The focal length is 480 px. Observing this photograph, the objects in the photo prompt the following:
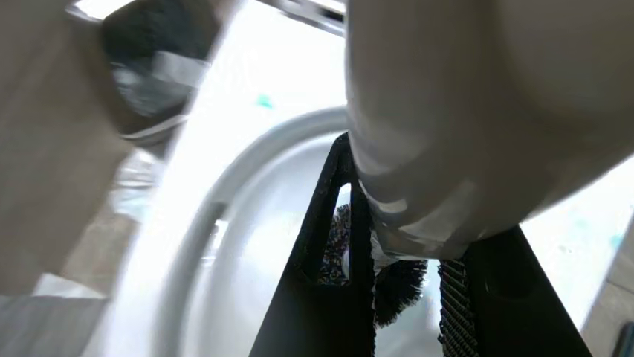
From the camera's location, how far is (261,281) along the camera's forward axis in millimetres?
530

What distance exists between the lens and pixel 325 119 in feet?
1.476

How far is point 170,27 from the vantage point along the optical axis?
69.8 centimetres

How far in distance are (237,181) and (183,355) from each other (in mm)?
166

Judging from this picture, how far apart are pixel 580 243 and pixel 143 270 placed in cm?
36.3

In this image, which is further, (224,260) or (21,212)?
(21,212)

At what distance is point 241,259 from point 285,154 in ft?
0.398

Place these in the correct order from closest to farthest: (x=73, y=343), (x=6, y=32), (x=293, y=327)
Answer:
(x=293, y=327) < (x=6, y=32) < (x=73, y=343)

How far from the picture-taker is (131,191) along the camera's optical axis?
34.68 inches

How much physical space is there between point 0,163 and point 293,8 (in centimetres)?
48.1

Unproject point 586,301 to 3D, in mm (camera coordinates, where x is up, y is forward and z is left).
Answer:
(-99, 372, -216)

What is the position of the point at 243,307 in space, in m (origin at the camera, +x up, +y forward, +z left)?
(-0.135, 0.516, 0.077)

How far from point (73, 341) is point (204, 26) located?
55.6cm

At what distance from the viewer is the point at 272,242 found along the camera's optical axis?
533mm

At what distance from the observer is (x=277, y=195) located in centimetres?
51.6

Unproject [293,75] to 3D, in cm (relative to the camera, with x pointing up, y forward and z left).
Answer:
(9.4, 44.1, 2.1)

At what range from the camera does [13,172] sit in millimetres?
694

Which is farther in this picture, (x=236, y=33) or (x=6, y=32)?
(x=6, y=32)

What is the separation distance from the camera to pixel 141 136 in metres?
0.587

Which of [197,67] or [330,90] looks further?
[197,67]

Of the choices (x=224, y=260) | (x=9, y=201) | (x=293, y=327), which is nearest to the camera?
(x=293, y=327)

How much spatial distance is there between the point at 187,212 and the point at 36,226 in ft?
1.590

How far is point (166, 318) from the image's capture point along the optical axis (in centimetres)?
42.9
